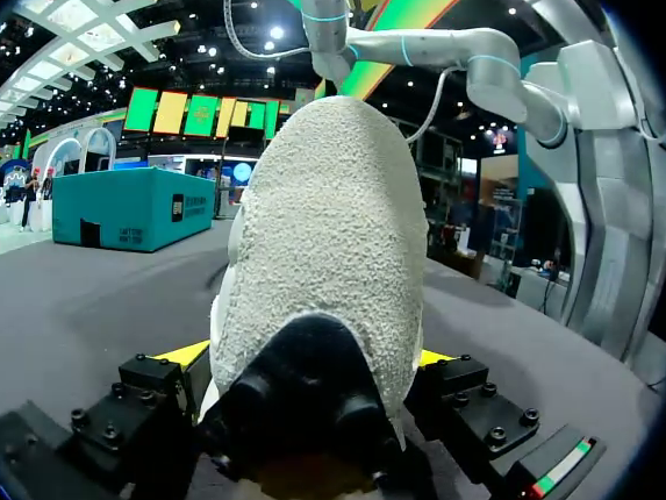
Along the camera's viewing axis, point 437,220 is 277.2 centimetres out.
Point 121,271 is at a depth of 22.3 centimetres.
The range from the camera to point 148,312 is 15.8 centimetres.
The camera sees point 180,156 at a depth of 467.0 centimetres.
In this image, the depth of point 270,235 is roughly 6.4 centimetres.
In camera coordinates, point 341,247 has a depth of 6.4 centimetres.
The estimated depth of point 307,288 from the camera is 6.0 centimetres.
The 3D distance between point 437,220 and point 307,288 comes to 301.7 centimetres.
